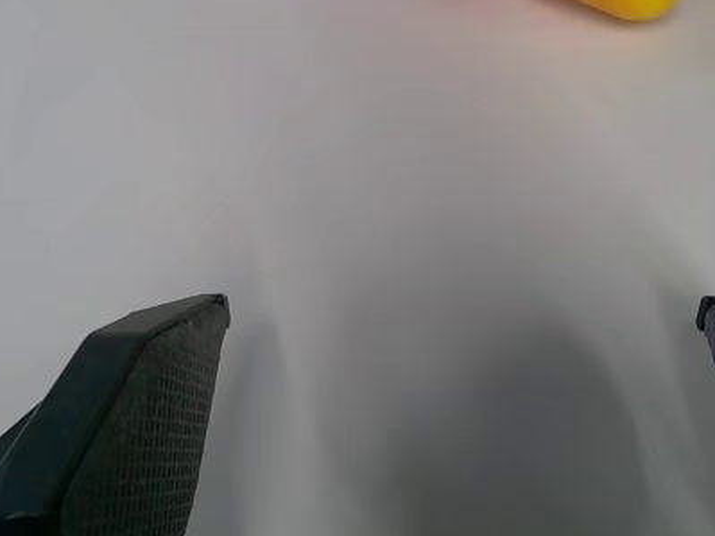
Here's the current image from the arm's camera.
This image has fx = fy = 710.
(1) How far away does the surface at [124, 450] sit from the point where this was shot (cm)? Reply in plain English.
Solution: 7.0 centimeters, roughly.
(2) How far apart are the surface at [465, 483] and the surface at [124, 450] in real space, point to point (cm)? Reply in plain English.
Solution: About 5.8 centimeters, straight-line.
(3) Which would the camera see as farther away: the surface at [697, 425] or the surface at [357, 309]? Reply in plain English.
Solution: The surface at [357, 309] lies farther out.
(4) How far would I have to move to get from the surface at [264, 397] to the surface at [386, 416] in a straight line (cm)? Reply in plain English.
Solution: Roughly 2.1 centimeters.
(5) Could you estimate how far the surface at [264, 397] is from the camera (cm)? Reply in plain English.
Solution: 11.9 centimeters, roughly.
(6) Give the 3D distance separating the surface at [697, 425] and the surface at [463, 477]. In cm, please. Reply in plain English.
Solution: Looks like 3.8 centimeters.
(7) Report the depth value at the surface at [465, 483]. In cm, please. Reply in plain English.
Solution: About 10.9 centimeters from the camera.
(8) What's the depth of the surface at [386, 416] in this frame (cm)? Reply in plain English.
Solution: The surface at [386, 416] sits about 11.5 centimeters away.
